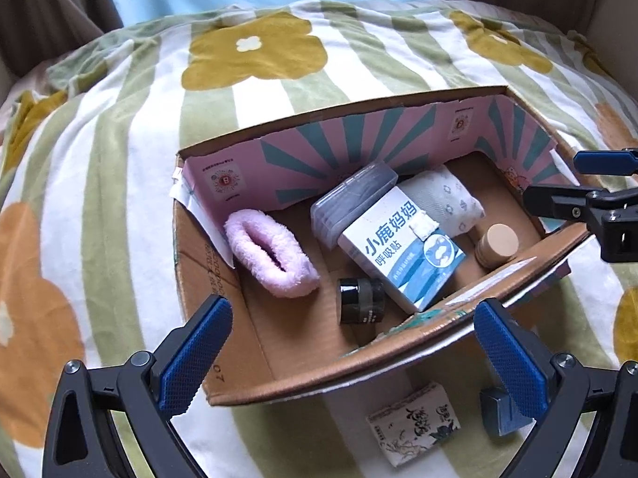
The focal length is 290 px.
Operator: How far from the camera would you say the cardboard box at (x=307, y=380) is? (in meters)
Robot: 0.109
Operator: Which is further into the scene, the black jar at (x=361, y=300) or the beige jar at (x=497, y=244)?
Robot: beige jar
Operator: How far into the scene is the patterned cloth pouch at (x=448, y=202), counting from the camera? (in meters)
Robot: 0.242
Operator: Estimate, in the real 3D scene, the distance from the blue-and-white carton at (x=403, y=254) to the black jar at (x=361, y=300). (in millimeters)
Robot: 49
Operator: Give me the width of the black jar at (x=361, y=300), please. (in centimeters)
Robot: 3.3
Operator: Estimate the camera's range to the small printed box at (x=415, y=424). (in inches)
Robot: 6.7
